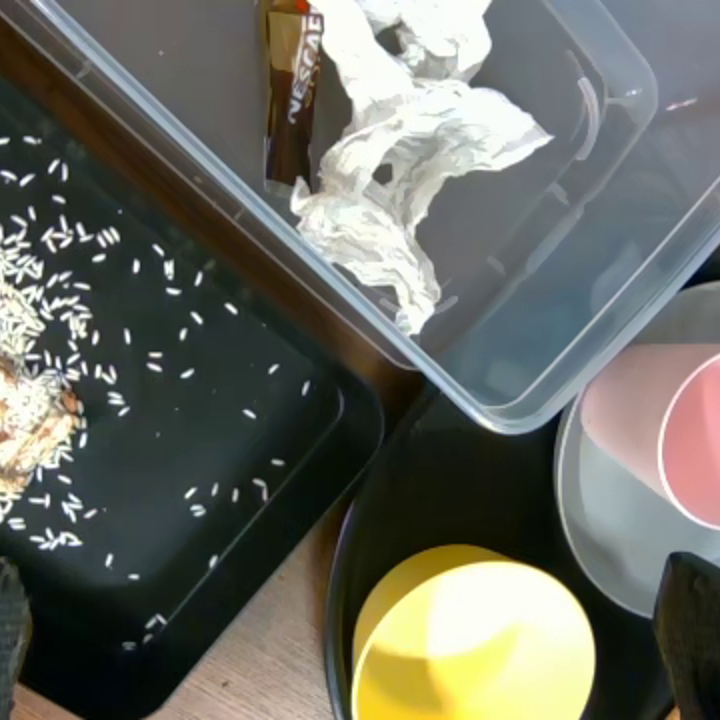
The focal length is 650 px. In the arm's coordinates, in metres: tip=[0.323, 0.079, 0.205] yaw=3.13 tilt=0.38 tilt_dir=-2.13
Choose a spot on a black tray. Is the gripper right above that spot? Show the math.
Black tray: pixel (183, 443)
Spot straight below the gripper: (253, 373)
Offset right in the picture ≈ -0.034 m
Offset up in the picture ≈ -0.031 m
Picture right, in the arm's axes = (cos(yaw), sin(yaw)) = (cos(3.13), sin(3.13)) = (-1.000, 0.012)
Picture up, in the arm's axes = (-sin(yaw), cos(yaw)) = (-0.012, -1.000)
Move = offset right × picture right + offset up × picture up = -0.034 × (-1.000, 0.012) + (-0.031) × (-0.012, -1.000) = (0.034, 0.031) m
New position = tip + move = (0.323, 0.079) + (0.034, 0.031) = (0.357, 0.110) m
Length of the move = √(0.034² + 0.031²) = 0.046 m
Lined up (within 0.02 m)? 0.046 ≥ 0.02, so no
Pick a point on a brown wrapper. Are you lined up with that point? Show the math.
Brown wrapper: pixel (291, 53)
Spot straight below the gripper: (253, 373)
Offset right in the picture ≈ 0.012 m
Offset up in the picture ≈ 0.132 m
Picture right, in the arm's axes = (cos(yaw), sin(yaw)) = (cos(3.13), sin(3.13)) = (-1.000, 0.012)
Picture up, in the arm's axes = (-sin(yaw), cos(yaw)) = (-0.012, -1.000)
Move = offset right × picture right + offset up × picture up = 0.012 × (-1.000, 0.012) + 0.132 × (-0.012, -1.000) = (-0.014, -0.132) m
New position = tip + move = (0.323, 0.079) + (-0.014, -0.132) = (0.309, -0.053) m
Length of the move = √((-0.014)² + (-0.132)²) = 0.133 m
Lined up (within 0.02 m)? 0.133 ≥ 0.02, so no
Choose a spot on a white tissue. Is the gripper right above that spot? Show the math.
White tissue: pixel (441, 129)
Spot straight below the gripper: (253, 373)
Offset right in the picture ≈ 0.083 m
Offset up in the picture ≈ 0.112 m
Picture right, in the arm's axes = (cos(yaw), sin(yaw)) = (cos(3.13), sin(3.13)) = (-1.000, 0.012)
Picture up, in the arm's axes = (-sin(yaw), cos(yaw)) = (-0.012, -1.000)
Move = offset right × picture right + offset up × picture up = 0.083 × (-1.000, 0.012) + 0.112 × (-0.012, -1.000) = (-0.084, -0.111) m
New position = tip + move = (0.323, 0.079) + (-0.084, -0.111) = (0.239, -0.032) m
Length of the move = √((-0.084)² + (-0.111)²) = 0.139 m
Lined up (within 0.02 m)? 0.139 ≥ 0.02, so no
